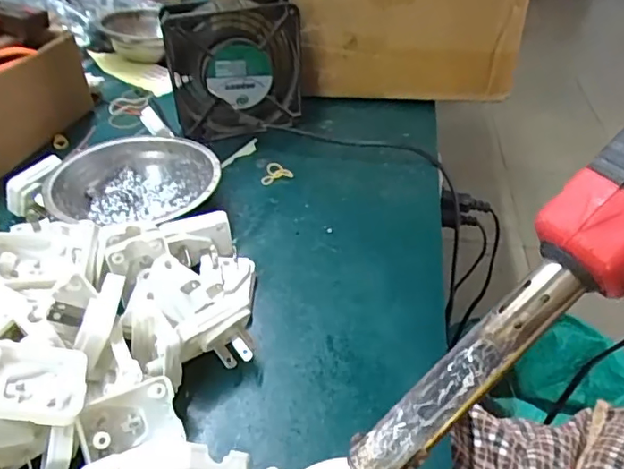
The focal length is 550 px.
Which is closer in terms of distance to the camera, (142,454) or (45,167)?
(142,454)

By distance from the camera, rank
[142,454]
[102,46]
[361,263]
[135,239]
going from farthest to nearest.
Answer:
[102,46]
[361,263]
[135,239]
[142,454]

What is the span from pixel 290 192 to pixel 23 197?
20.7cm

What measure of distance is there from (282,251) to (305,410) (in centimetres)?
13.5

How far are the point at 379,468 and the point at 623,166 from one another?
0.353 feet

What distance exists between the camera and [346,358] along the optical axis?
33.2 cm

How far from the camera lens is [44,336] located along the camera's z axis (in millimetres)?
276

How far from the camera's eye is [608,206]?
14.4 cm

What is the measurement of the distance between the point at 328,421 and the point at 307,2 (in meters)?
0.402

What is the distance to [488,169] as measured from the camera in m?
1.803

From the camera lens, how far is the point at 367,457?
0.522 feet

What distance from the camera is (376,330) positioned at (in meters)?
0.348

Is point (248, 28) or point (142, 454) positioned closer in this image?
point (142, 454)

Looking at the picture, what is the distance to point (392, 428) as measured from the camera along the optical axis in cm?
15.9

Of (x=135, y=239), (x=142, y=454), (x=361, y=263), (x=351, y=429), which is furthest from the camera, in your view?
(x=361, y=263)

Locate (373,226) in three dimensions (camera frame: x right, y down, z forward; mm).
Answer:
(48, -6, 429)

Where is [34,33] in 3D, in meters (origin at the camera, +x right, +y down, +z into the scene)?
(-0.259, -0.187, 0.512)

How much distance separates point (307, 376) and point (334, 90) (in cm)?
36.3

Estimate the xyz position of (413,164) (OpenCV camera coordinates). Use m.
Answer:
(0.092, -0.063, 0.495)

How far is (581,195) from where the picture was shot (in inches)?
5.91

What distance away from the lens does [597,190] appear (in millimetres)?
148

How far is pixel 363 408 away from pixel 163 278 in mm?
137
